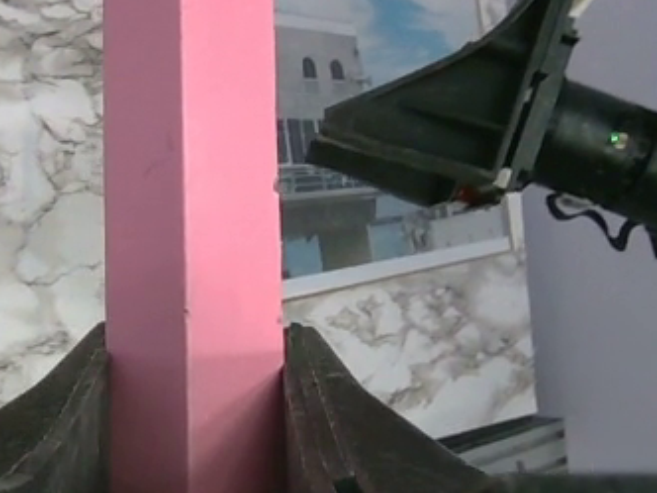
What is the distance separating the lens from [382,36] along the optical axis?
0.716m

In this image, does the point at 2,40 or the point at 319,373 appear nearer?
the point at 319,373

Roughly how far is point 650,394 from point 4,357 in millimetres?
665

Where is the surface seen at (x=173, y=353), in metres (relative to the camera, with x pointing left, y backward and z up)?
(0.023, -0.113, -0.016)

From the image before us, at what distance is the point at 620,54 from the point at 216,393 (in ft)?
2.721

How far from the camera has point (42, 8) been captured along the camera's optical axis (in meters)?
0.460

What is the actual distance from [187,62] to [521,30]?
0.892ft

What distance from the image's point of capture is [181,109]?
0.376 feet

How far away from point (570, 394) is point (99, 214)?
610 mm

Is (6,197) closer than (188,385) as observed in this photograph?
No

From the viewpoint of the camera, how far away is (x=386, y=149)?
360 millimetres

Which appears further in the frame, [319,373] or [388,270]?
[388,270]

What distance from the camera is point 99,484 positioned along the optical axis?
0.114 meters

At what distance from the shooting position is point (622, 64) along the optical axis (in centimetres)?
84.4

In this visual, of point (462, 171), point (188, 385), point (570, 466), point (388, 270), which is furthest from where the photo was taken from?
point (570, 466)

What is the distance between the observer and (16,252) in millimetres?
434

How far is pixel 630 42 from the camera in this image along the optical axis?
2.757ft

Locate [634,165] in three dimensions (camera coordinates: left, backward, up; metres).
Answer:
(-0.150, -0.399, 0.040)

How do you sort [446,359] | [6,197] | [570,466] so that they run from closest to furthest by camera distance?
[6,197], [446,359], [570,466]

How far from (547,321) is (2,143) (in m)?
0.656

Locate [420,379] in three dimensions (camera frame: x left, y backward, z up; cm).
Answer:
(-8.2, -71.8, -12.0)

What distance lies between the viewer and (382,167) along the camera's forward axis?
0.444m

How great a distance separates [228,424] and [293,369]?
0.043 ft
